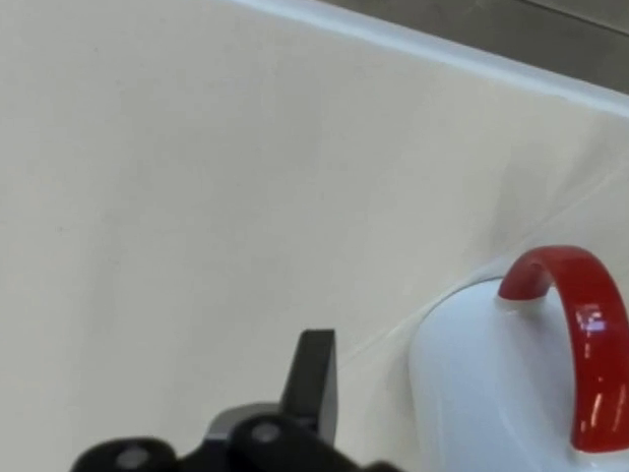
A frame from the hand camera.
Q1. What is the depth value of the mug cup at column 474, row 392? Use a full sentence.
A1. From the viewpoint of this photo, the mug cup at column 474, row 392 is 23.2 cm away.

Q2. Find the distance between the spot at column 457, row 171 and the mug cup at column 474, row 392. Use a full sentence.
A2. The vector from the spot at column 457, row 171 to the mug cup at column 474, row 392 has a length of 7.3 cm.

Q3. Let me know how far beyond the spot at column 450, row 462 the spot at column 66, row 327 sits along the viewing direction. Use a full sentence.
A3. The additional distance from the camera to the spot at column 66, row 327, beyond the spot at column 450, row 462, is 4.8 cm.

